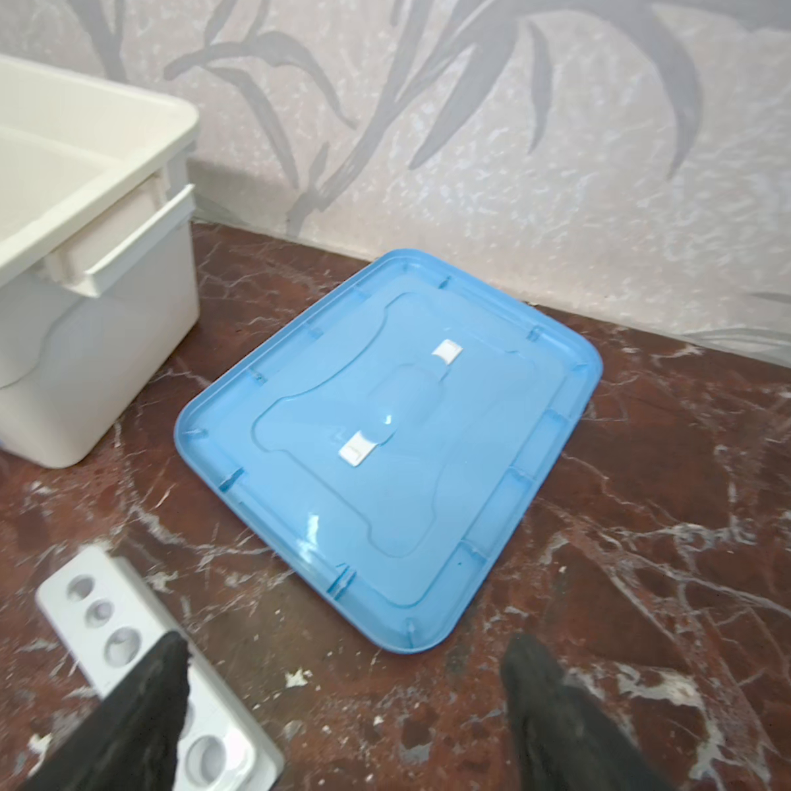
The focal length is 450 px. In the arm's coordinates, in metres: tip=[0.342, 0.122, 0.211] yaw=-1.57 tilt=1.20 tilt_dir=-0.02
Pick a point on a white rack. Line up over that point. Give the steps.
White rack: at (97, 610)
Going straight down, the gripper lands at: (316, 759)
Offset right in the image ≈ -0.120 m
Offset up in the image ≈ 0.057 m
Image right, in the arm's axes = (cos(yaw), sin(yaw)) = (cos(-1.57), sin(-1.57)) = (0.001, -1.000)
Image up, in the arm's axes = (-sin(yaw), cos(yaw)) = (1.000, 0.001)
Move = offset right * image right + offset up * image up = -0.120 * (0.001, -1.000) + 0.057 * (1.000, 0.001) = (0.057, 0.120) m
Target = tip + move = (0.342, 0.122) + (0.057, 0.120) = (0.399, 0.242) m
Length of the move = sqrt(0.057^2 + 0.120^2) = 0.133 m
Already lined up (within 0.02 m)? 0.133 >= 0.02, so no
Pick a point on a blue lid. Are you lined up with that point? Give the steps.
Blue lid: at (395, 439)
Going straight down, the gripper lands at: (316, 759)
Offset right in the image ≈ 0.058 m
Offset up in the image ≈ 0.194 m
Image right, in the arm's axes = (cos(yaw), sin(yaw)) = (cos(-1.57), sin(-1.57)) = (0.001, -1.000)
Image up, in the arm's axes = (-sin(yaw), cos(yaw)) = (1.000, 0.001)
Move = offset right * image right + offset up * image up = 0.058 * (0.001, -1.000) + 0.194 * (1.000, 0.001) = (0.194, -0.058) m
Target = tip + move = (0.342, 0.122) + (0.194, -0.058) = (0.536, 0.064) m
Length of the move = sqrt(0.194^2 + (-0.058)^2) = 0.202 m
Lined up (within 0.02 m)? 0.202 >= 0.02, so no
